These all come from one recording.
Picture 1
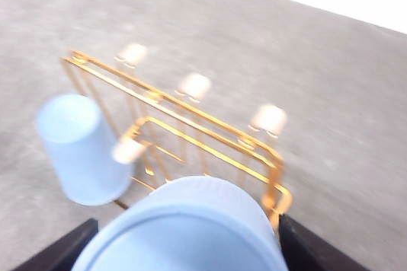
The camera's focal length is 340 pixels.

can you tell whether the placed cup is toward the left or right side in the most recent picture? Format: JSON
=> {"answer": "left"}
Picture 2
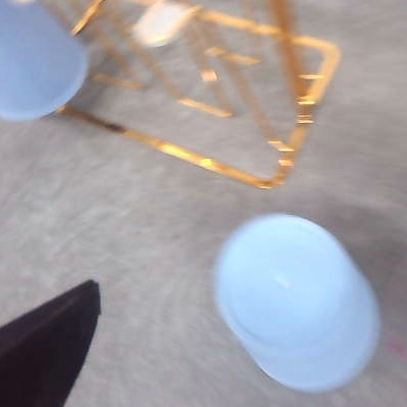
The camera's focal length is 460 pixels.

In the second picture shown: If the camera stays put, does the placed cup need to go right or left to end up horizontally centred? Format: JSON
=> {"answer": "left"}
